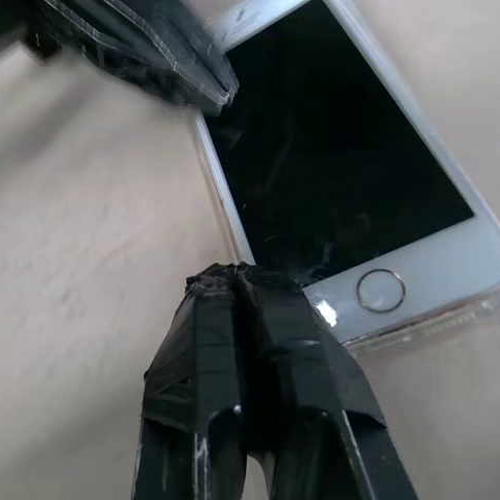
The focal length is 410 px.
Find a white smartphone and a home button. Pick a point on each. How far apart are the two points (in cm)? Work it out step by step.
White smartphone: pixel (345, 197), depth: about 10.0 cm
Home button: pixel (379, 291), depth: about 9.1 cm
Difference in the image plane: about 2.2 cm
Depth difference = 10.0 - 9.1 = 0.9 cm
Total distance = sqrt(difference in the image plane^2 + depth difference^2) = sqrt(2.2^2 + 0.9^2) = 2.4 cm
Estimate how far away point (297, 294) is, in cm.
8.0
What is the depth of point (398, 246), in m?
0.092
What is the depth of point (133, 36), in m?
0.105
